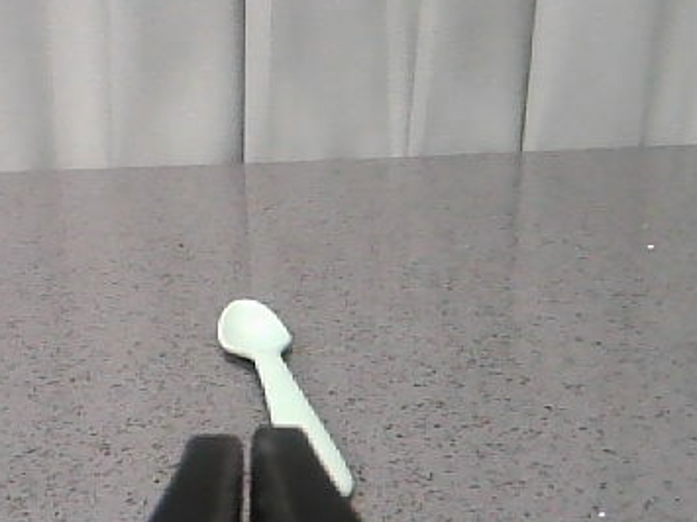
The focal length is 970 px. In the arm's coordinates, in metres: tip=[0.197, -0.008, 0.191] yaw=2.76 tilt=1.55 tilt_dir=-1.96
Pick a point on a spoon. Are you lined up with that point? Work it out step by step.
Spoon: pixel (250, 330)
Spot straight below the gripper: below the picture
Gap right in the picture ≈ 0.014 m
Gap up in the picture ≈ 0.302 m
Picture right, in the arm's axes = (cos(yaw), sin(yaw)) = (cos(2.76), sin(2.76)) = (-0.928, 0.372)
Picture up, in the arm's axes = (-sin(yaw), cos(yaw)) = (-0.372, -0.928)
Move = gap right · picture right + gap up · picture up = 0.014 · (-0.928, 0.372) + 0.302 · (-0.372, -0.928) = (-0.125, -0.275) m
Target = tip + move = (0.197, -0.008) + (-0.125, -0.275) = (0.072, -0.283) m
Distance to move = √((-0.125)² + (-0.275)²) = 0.302 m
Lined up (within 0.02 m)? 0.302 ≥ 0.02, so no
